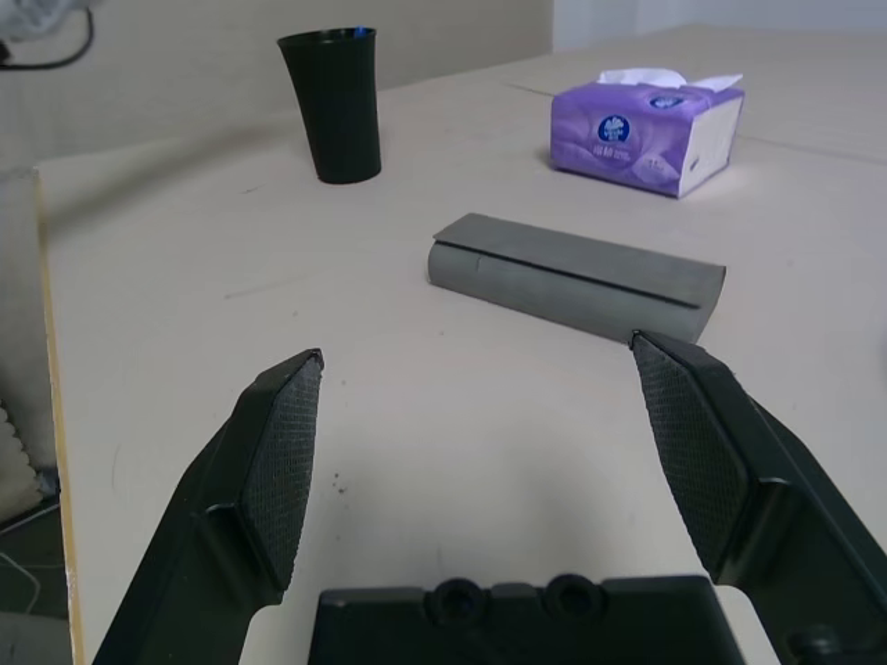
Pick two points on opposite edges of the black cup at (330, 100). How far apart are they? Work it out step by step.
Real size ≈ 12.8 cm
Endpoints: (325, 31), (338, 183)
Size in the image = √((338 - 325)² + (183 - 31)²) = 153 px
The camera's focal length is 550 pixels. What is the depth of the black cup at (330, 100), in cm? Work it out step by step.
Depth = focal length × real size / size in the image = 550 × 12.8 / 153 = 46.0 cm
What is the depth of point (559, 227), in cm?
38.8
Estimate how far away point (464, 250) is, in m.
0.32
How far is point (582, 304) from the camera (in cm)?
27.8
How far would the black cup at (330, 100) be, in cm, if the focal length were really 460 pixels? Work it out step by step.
Depth = focal length × real size / size in the image = 460 × 12.8 / 153 = 38.5 cm
